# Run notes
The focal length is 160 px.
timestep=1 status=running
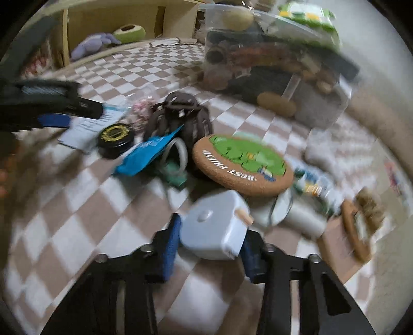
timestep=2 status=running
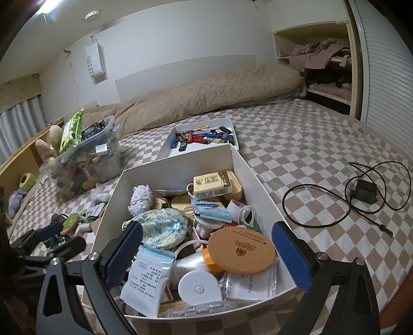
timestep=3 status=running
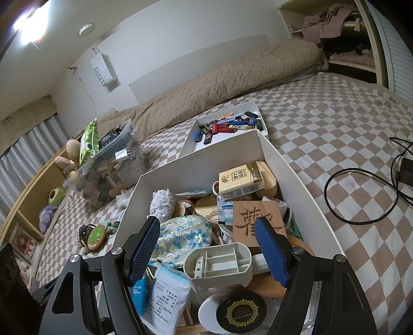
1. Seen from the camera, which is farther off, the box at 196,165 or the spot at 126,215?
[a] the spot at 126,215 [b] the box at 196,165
b
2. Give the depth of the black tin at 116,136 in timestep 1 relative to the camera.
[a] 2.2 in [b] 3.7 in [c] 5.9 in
c
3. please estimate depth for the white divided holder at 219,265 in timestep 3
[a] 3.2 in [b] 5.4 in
b
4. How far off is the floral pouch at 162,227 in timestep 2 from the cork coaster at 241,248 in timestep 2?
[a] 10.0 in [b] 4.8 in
b
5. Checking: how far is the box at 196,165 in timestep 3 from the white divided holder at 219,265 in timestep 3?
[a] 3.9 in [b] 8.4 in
b
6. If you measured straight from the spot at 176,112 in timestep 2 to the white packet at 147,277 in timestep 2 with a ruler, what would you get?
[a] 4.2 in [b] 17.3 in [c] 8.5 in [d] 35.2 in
d
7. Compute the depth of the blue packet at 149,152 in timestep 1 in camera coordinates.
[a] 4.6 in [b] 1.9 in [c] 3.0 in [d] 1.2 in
a
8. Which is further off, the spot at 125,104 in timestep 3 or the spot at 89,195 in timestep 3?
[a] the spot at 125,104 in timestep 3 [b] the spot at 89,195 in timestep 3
a
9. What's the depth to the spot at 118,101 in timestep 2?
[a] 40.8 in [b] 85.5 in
a
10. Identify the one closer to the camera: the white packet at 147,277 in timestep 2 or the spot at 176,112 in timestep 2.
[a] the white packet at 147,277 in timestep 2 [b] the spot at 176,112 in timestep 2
a
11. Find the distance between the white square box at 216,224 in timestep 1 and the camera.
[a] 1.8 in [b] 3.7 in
b
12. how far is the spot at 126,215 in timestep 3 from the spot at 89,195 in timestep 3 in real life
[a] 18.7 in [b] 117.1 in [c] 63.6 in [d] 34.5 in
a
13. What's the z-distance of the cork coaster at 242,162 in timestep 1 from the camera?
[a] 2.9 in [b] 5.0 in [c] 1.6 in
b
